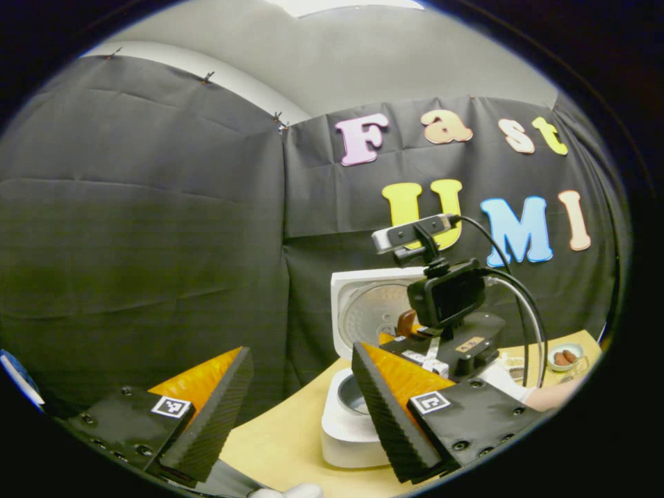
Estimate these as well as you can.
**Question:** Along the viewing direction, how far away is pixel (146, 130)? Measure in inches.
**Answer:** around 18.4 in

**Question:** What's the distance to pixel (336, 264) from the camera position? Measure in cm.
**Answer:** around 104.6 cm

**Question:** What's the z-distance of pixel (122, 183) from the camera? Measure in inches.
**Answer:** around 16.8 in

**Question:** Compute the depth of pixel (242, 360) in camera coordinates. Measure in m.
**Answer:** around 0.117 m

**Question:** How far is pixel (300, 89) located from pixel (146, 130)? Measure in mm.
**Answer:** around 2265 mm

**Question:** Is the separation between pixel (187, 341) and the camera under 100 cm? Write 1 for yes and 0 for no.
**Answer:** 1

